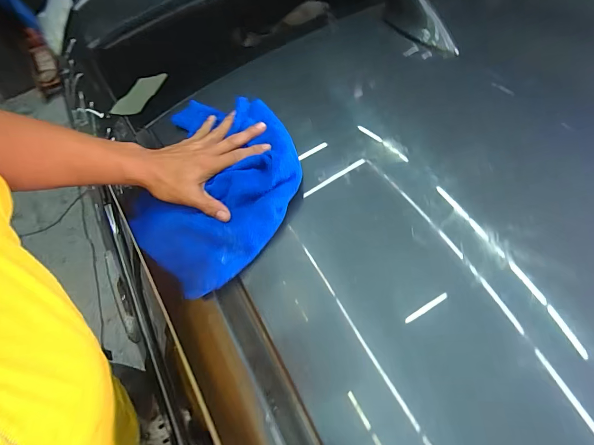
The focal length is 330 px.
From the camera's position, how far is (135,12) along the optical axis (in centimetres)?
112.2

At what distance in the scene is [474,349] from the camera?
3.672 ft

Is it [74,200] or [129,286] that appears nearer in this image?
[129,286]

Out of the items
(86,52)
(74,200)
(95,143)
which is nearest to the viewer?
(95,143)

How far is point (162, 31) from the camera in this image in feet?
3.63

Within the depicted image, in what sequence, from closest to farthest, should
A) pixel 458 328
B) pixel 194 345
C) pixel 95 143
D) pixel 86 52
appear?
1. pixel 95 143
2. pixel 194 345
3. pixel 86 52
4. pixel 458 328

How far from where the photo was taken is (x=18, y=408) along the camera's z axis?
0.676 feet

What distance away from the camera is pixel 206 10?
1.13 meters

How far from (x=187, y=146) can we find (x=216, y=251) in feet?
0.54

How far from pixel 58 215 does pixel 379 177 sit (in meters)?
1.96

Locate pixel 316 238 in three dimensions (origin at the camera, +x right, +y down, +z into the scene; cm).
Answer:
(8.4, 6.9, 137.9)

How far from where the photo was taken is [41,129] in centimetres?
37.6

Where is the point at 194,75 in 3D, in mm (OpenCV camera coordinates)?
(-336, -479, 1064)

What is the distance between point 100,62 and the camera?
102.6 centimetres

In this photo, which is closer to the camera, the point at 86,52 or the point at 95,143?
the point at 95,143

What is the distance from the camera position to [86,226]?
2114mm

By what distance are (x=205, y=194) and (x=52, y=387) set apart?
25.5 centimetres

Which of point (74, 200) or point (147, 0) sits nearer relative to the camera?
point (147, 0)

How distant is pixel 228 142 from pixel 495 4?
95.9 centimetres

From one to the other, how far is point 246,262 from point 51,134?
27.2 centimetres

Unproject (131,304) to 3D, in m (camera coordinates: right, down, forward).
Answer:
(-0.424, 0.211, 0.835)

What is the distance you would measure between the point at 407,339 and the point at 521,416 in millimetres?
454

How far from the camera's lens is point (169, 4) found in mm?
1110
